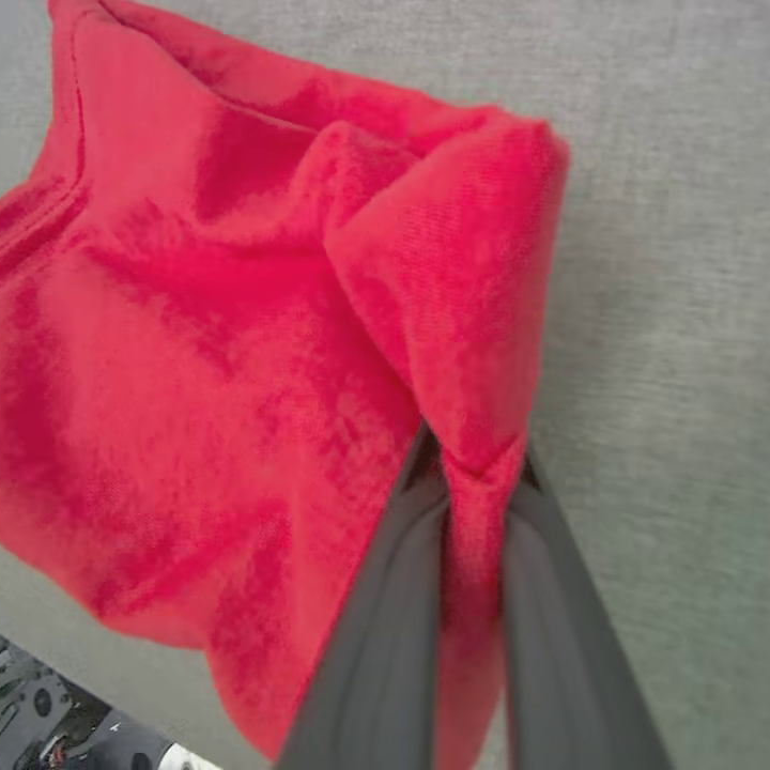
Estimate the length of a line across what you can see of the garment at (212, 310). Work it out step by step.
Physical span ≈ 19.6 cm
Opposite edges: (119, 630), (286, 58)
Span in the image = √((286 - 119)² + (630 - 58)²) = 596 px
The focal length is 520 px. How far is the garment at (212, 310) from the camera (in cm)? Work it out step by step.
Distance from the camera = focal length · physical span / span in the image = 520 · 19.6 / 596 = 17.1 cm
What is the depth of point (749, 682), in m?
0.12
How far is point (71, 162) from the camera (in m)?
0.20
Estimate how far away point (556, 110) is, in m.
0.14
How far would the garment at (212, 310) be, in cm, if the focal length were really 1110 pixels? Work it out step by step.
Distance from the camera = focal length · physical span / span in the image = 1110 · 19.6 / 596 = 36.5 cm
